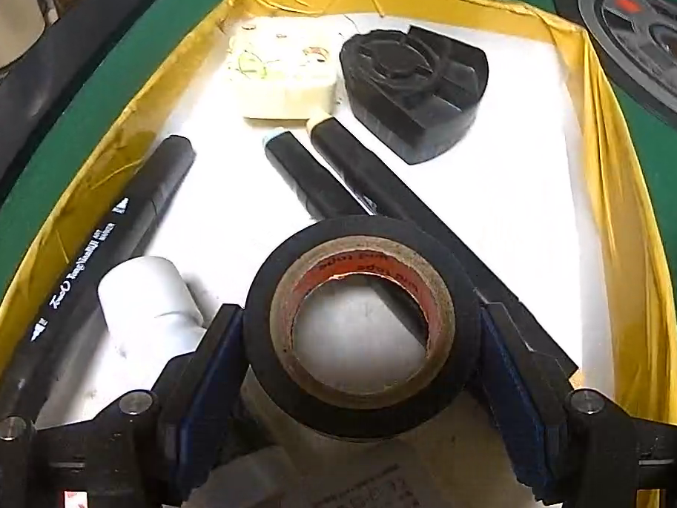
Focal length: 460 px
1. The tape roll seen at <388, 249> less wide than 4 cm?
no
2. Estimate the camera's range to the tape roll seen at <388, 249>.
11.8 cm
